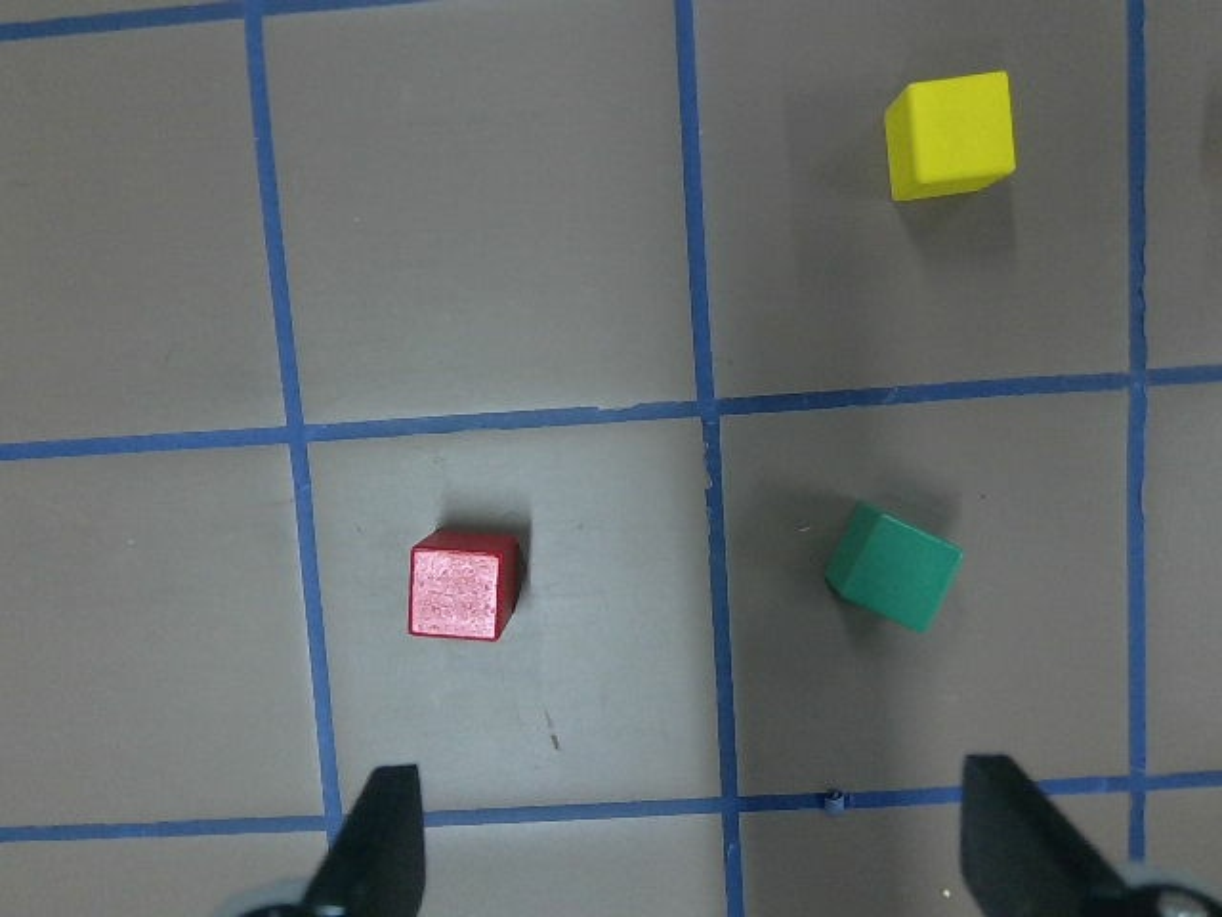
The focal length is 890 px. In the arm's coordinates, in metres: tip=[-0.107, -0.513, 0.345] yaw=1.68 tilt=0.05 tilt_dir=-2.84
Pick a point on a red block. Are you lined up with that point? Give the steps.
Red block: at (464, 572)
Going straight down, the gripper lands at: (647, 517)
Offset right in the image ≈ -0.099 m
Offset up in the image ≈ -0.022 m
Image right, in the arm's axes = (cos(yaw), sin(yaw)) = (cos(1.68), sin(1.68)) = (-0.109, 0.994)
Image up, in the arm's axes = (-sin(yaw), cos(yaw)) = (-0.994, -0.109)
Move = offset right × image right + offset up × image up = -0.099 × (-0.109, 0.994) + (-0.022) × (-0.994, -0.109) = (0.033, -0.096) m
New position = tip + move = (-0.107, -0.513) + (0.033, -0.096) = (-0.074, -0.609) m
Distance to move = √(0.033² + (-0.096)²) = 0.102 m
Lined up (within 0.02 m)? 0.102 ≥ 0.02, so no
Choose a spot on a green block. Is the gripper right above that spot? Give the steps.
Green block: at (888, 568)
Going straight down, the gripper lands at: (647, 517)
Offset right in the image ≈ 0.126 m
Offset up in the image ≈ -0.023 m
Image right, in the arm's axes = (cos(yaw), sin(yaw)) = (cos(1.68), sin(1.68)) = (-0.109, 0.994)
Image up, in the arm's axes = (-sin(yaw), cos(yaw)) = (-0.994, -0.109)
Move = offset right × image right + offset up × image up = 0.126 × (-0.109, 0.994) + (-0.023) × (-0.994, -0.109) = (0.009, 0.128) m
New position = tip + move = (-0.107, -0.513) + (0.009, 0.128) = (-0.098, -0.385) m
Distance to move = √(0.009² + 0.128²) = 0.128 m
Lined up (within 0.02 m)? 0.128 ≥ 0.02, so no
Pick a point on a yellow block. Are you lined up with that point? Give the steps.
Yellow block: at (948, 125)
Going straight down, the gripper lands at: (647, 517)
Offset right in the image ≈ 0.153 m
Offset up in the image ≈ 0.204 m
Image right, in the arm's axes = (cos(yaw), sin(yaw)) = (cos(1.68), sin(1.68)) = (-0.109, 0.994)
Image up, in the arm's axes = (-sin(yaw), cos(yaw)) = (-0.994, -0.109)
Move = offset right × image right + offset up × image up = 0.153 × (-0.109, 0.994) + 0.204 × (-0.994, -0.109) = (-0.219, 0.130) m
New position = tip + move = (-0.107, -0.513) + (-0.219, 0.130) = (-0.326, -0.383) m
Distance to move = √((-0.219)² + 0.130²) = 0.255 m
Lined up (within 0.02 m)? 0.255 ≥ 0.02, so no
